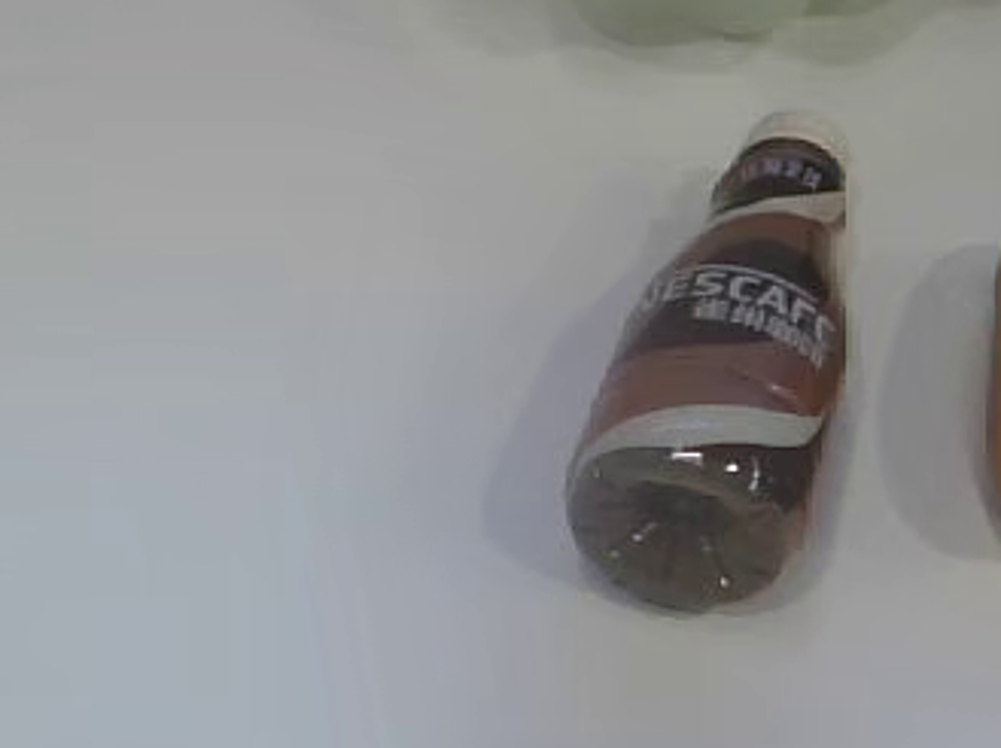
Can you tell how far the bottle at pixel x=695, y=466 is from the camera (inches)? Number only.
13.7
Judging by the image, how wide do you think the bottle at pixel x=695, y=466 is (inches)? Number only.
2.1
